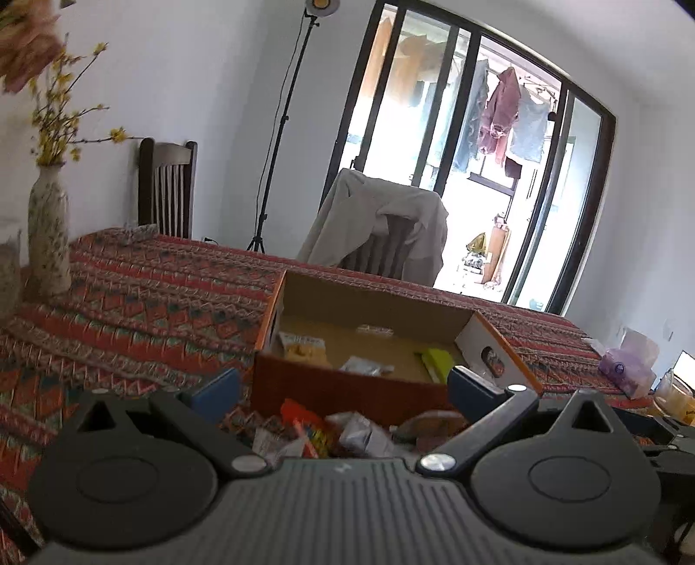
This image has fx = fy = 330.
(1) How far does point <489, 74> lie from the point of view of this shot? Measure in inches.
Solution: ~92in
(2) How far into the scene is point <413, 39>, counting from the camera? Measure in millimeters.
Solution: ~1886mm
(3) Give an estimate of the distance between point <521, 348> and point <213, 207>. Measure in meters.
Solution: ~1.56m
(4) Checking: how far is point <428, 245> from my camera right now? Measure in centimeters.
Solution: ~128cm
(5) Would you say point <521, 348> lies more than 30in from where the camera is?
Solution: no
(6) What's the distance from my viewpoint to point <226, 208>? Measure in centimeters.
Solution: ~185cm
